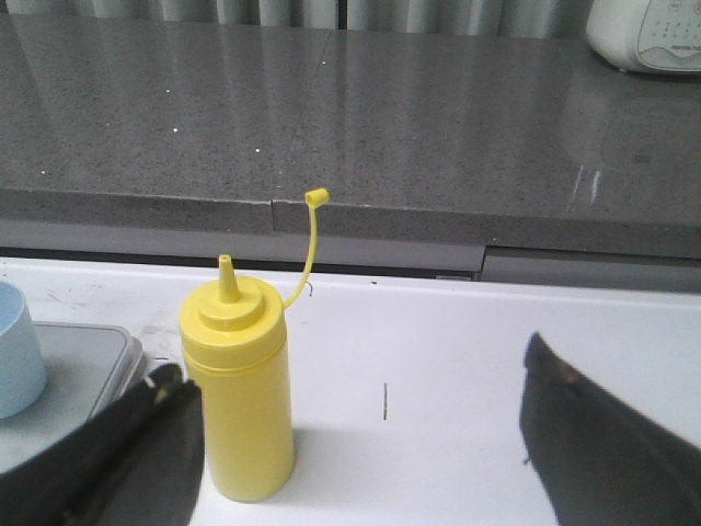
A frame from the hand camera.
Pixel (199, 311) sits 12 in from the camera.
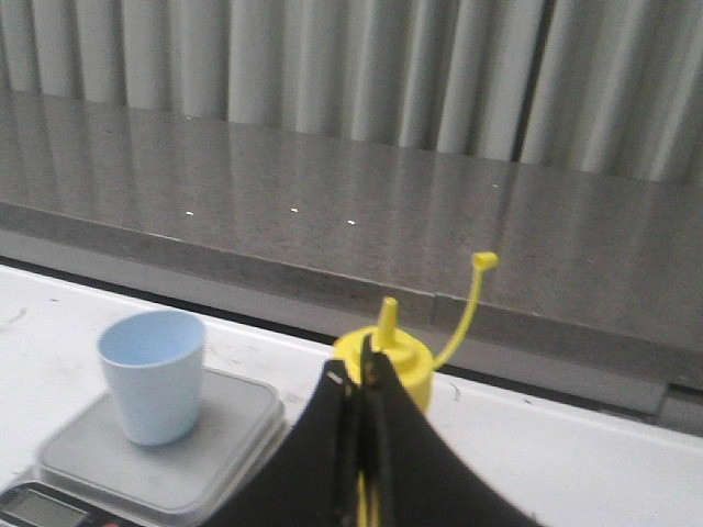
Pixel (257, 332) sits 25 in from the camera.
